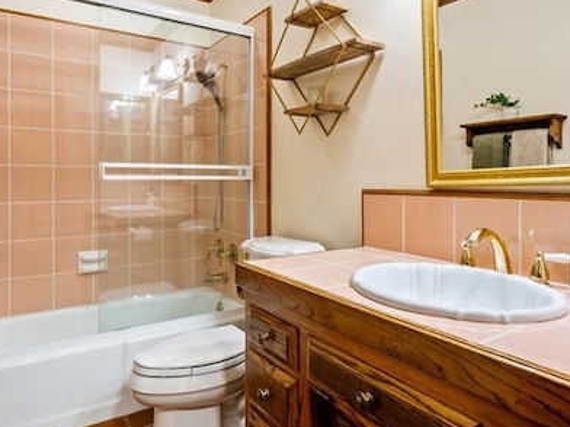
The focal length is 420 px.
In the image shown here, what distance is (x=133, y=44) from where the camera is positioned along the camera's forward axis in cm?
216

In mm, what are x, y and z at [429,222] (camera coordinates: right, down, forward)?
(466, 28, 1324)

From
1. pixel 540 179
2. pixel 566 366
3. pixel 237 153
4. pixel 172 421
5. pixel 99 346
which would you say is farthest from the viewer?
pixel 237 153

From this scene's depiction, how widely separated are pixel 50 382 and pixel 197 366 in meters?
0.76

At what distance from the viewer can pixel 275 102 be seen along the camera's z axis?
86.4 inches

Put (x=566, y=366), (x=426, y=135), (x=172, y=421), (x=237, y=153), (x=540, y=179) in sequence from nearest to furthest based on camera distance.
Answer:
(x=566, y=366) → (x=540, y=179) → (x=426, y=135) → (x=172, y=421) → (x=237, y=153)

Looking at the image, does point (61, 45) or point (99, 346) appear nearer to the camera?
point (99, 346)

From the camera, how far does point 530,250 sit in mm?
1069

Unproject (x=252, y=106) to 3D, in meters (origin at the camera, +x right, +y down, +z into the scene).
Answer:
(-0.18, -0.62, 2.39)

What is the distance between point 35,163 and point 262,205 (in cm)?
132

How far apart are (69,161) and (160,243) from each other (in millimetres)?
770

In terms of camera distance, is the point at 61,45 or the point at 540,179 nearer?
the point at 540,179

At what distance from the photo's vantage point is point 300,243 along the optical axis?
6.16 ft

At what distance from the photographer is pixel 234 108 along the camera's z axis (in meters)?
2.40

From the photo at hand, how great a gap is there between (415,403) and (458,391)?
0.10 metres

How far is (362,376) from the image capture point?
33.4 inches

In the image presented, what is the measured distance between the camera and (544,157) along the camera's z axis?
1.05 metres

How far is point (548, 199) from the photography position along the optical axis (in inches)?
40.5

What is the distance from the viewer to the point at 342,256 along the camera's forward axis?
4.58ft

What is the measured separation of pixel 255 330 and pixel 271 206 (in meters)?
1.11

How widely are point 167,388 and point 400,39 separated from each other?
150 cm

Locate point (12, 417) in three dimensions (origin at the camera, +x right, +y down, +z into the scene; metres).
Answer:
(-1.12, 0.83, 1.84)

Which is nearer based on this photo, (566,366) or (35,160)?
(566,366)
